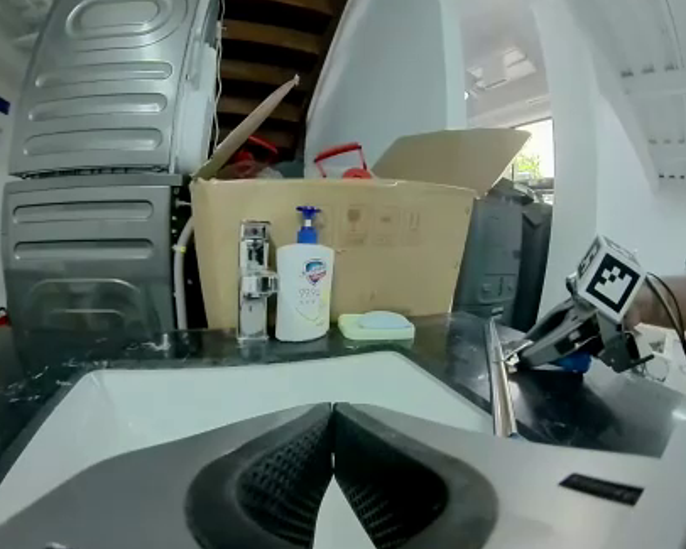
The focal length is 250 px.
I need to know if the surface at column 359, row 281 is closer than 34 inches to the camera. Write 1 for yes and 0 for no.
1
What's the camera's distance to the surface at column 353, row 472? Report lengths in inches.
3.3 inches
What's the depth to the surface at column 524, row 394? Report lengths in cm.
26.0 centimetres
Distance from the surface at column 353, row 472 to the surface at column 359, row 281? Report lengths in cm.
39.4 centimetres
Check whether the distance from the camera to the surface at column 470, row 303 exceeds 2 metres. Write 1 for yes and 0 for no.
0
